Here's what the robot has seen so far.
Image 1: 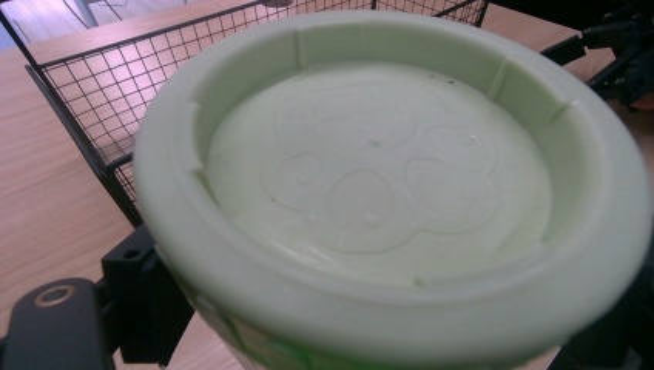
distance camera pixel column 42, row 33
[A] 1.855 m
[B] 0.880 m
A
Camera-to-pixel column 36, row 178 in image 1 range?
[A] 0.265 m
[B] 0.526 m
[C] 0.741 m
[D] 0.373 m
A
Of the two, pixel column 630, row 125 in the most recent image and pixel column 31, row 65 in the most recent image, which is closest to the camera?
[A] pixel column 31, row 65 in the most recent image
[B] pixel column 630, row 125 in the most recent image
A
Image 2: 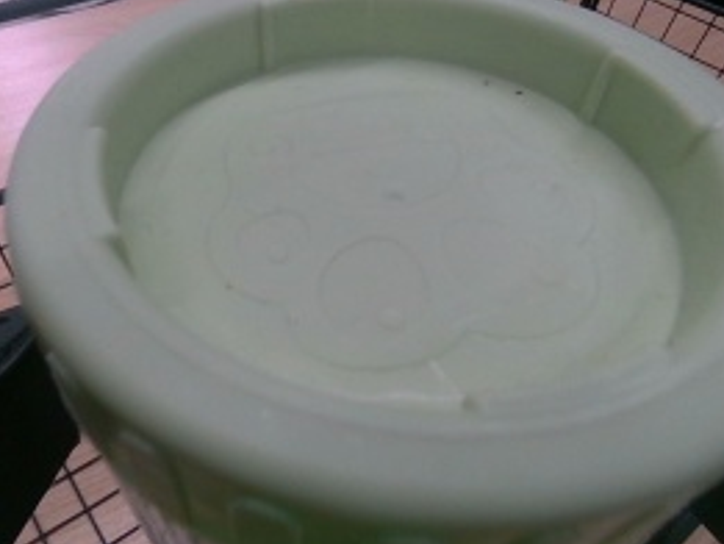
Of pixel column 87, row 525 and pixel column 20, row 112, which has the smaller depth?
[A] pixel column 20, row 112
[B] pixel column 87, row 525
B
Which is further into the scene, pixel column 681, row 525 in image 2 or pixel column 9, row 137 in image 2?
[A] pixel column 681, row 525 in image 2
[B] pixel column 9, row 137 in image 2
B
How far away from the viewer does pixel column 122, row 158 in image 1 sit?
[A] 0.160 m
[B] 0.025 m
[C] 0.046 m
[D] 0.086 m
A
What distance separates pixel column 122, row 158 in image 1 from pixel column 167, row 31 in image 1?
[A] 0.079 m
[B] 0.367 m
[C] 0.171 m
C
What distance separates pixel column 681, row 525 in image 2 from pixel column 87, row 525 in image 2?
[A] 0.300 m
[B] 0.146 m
B
